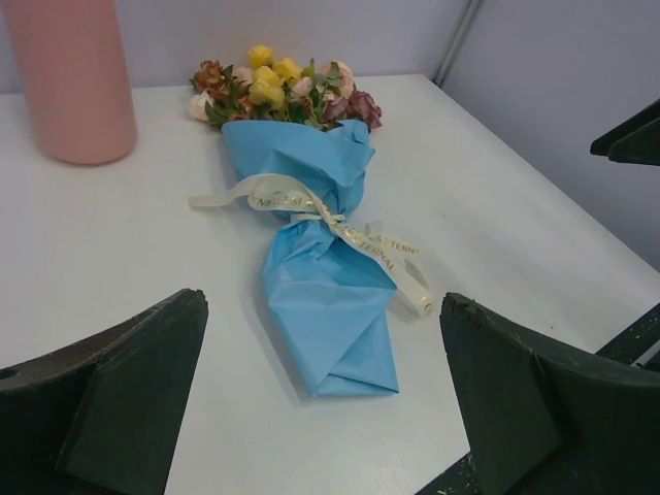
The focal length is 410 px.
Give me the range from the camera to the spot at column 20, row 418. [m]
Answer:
0.060 metres
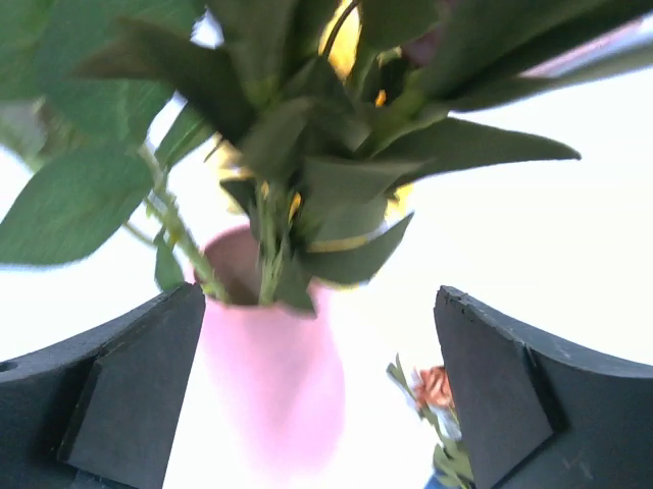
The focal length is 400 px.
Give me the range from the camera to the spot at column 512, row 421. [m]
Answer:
0.090 metres
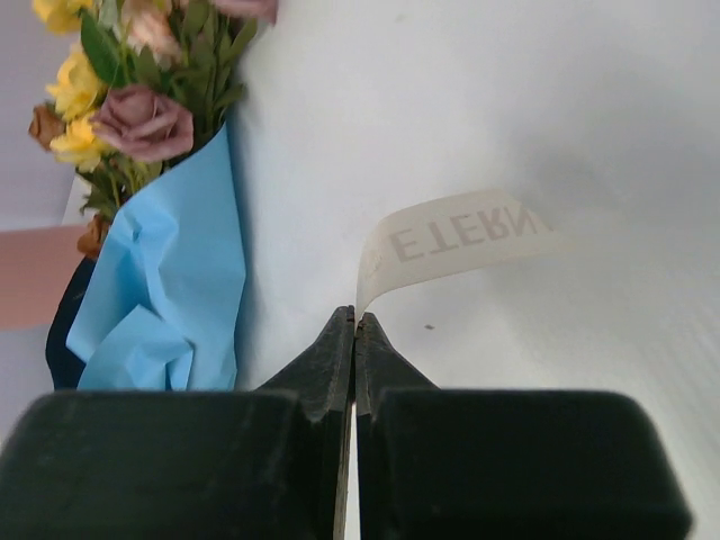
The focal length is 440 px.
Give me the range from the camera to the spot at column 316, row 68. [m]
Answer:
0.266 metres
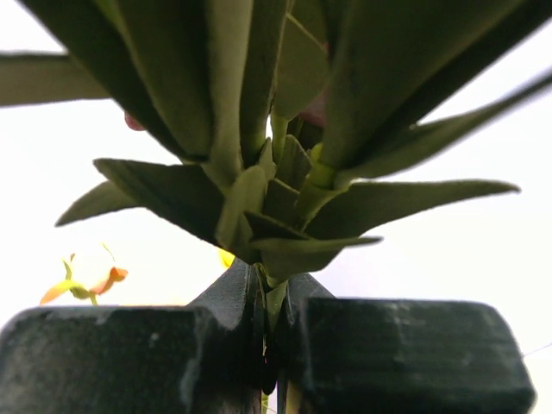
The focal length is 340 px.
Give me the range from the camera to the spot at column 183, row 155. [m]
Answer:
0.064 metres
